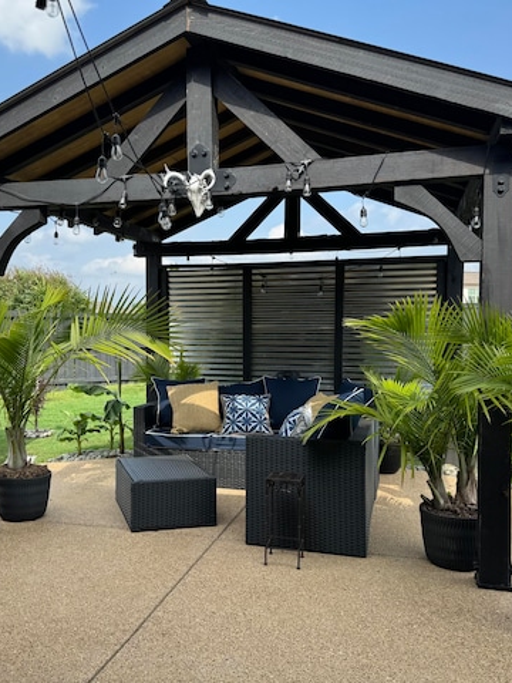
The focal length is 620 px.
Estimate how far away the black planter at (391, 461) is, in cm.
618.8
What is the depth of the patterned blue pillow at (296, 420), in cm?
417.6
